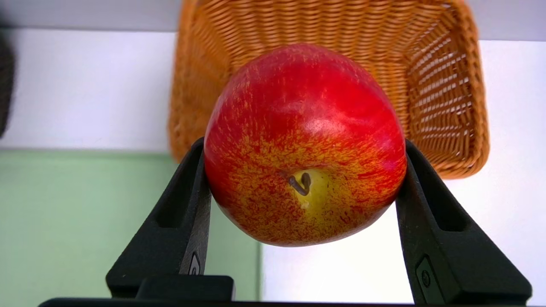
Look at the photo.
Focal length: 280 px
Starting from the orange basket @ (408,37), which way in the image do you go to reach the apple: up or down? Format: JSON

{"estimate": "down"}

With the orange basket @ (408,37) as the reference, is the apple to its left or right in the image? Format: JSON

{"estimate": "left"}

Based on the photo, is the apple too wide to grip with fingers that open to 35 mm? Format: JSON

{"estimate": true}

